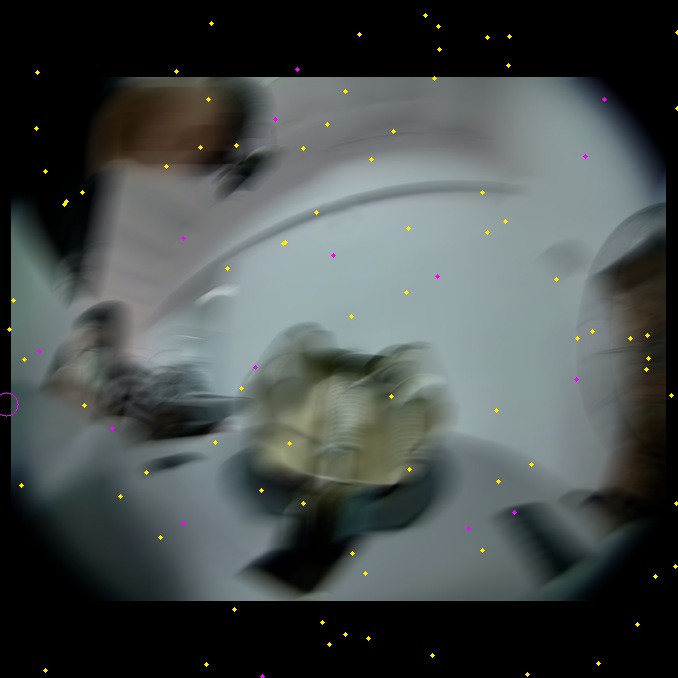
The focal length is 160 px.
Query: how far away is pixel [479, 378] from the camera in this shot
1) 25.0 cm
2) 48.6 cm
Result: 2
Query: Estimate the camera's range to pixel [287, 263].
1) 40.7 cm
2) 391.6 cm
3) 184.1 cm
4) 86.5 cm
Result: 4
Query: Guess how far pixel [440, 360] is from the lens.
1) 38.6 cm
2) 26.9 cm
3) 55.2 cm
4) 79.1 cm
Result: 3
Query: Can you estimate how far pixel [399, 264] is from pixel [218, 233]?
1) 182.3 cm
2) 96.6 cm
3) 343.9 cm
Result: 1
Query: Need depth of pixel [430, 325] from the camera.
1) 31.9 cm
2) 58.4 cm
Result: 2
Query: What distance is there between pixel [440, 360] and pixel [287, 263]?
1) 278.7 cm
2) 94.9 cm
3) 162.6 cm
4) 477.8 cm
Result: 2
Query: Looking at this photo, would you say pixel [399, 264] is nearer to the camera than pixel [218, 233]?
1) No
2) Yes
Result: 2
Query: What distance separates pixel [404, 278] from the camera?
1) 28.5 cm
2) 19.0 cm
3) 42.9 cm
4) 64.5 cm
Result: 4
